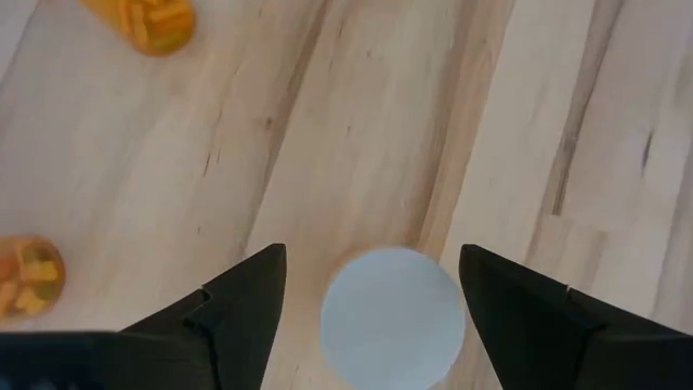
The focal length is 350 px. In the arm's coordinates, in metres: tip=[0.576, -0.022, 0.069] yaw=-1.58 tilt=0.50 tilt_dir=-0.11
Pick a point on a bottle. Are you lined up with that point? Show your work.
Bottle: at (33, 267)
Going straight down, the gripper lands at: (380, 256)
Offset right in the picture: about -0.149 m
Offset up in the picture: about -0.005 m
Picture right, in the arm's axes = (cos(yaw), sin(yaw)) = (cos(-1.58), sin(-1.58)) = (-0.009, -1.000)
Picture up, in the arm's axes = (-sin(yaw), cos(yaw)) = (1.000, -0.009)
Move = offset right * picture right + offset up * picture up = -0.149 * (-0.009, -1.000) + (-0.005) * (1.000, -0.009) = (-0.004, 0.149) m
Target = tip + move = (0.576, -0.022) + (-0.004, 0.149) = (0.572, 0.127) m
Length of the move = sqrt((-0.004)^2 + 0.149^2) = 0.149 m
Lined up (within 0.02 m)? 0.149 >= 0.02, so no
